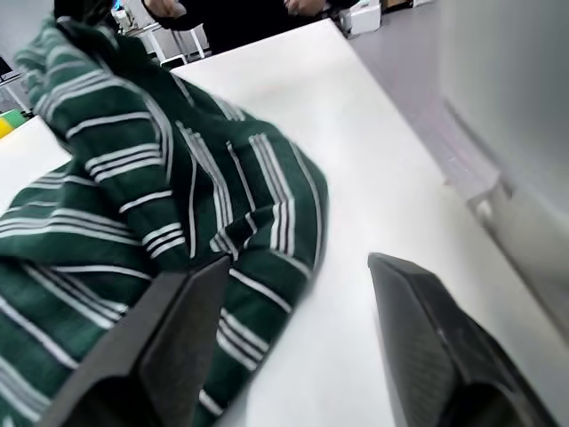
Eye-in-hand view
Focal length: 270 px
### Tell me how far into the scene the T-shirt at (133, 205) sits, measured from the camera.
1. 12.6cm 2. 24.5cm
1. 12.6cm

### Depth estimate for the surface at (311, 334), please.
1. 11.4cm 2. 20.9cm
1. 11.4cm

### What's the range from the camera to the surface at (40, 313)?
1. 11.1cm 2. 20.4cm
1. 11.1cm

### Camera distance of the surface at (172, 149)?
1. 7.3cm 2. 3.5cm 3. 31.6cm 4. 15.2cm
4. 15.2cm

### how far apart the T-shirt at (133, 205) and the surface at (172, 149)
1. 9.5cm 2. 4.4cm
2. 4.4cm

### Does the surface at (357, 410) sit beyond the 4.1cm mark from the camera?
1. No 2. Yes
2. Yes

